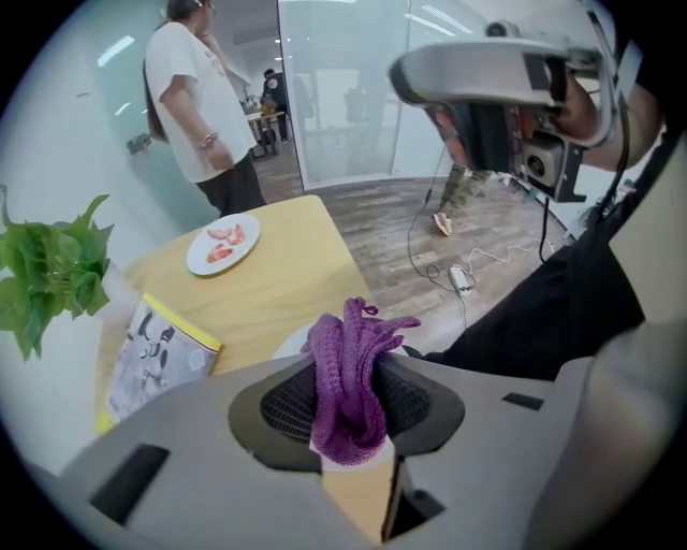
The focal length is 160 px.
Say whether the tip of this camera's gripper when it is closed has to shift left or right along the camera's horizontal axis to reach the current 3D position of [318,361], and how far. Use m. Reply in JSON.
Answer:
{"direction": "left", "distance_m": 0.024}

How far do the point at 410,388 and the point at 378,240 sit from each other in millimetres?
1282

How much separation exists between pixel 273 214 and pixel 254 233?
0.069 meters

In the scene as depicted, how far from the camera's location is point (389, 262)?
3.791 ft

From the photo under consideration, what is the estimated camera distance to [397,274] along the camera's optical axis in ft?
3.613

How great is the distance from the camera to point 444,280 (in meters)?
1.068

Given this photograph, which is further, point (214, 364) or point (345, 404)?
point (214, 364)

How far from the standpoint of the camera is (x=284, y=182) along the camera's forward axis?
1895mm

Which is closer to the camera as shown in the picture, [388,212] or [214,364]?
[214,364]

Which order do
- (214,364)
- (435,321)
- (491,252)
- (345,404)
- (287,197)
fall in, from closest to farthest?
(345,404)
(214,364)
(435,321)
(491,252)
(287,197)

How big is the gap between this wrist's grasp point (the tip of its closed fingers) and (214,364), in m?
0.179

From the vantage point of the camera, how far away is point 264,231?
27.9cm

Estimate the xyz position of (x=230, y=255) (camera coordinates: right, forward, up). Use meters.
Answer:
(-0.191, 0.240, 0.028)

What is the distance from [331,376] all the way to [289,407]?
3.0cm

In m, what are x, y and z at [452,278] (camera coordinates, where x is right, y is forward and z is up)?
(0.795, 1.054, -0.051)

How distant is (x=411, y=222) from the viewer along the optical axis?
1.414 metres

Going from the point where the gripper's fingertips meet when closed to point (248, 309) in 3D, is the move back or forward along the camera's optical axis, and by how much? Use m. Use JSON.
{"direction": "forward", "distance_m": 0.083}

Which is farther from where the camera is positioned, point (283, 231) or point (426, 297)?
point (426, 297)

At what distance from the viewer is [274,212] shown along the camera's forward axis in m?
0.315

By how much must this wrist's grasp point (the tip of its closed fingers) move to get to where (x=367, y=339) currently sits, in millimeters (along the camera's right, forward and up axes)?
(7, -15, 11)

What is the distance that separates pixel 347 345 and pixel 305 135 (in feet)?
6.217

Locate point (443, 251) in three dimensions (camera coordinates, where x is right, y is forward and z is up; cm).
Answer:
(83.6, 122.3, 16.7)

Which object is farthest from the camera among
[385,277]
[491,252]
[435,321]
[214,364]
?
[491,252]

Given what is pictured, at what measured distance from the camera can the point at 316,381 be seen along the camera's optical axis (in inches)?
3.53

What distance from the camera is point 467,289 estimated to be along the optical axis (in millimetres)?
984

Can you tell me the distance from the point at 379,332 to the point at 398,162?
230.3 centimetres

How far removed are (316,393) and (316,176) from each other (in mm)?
1993
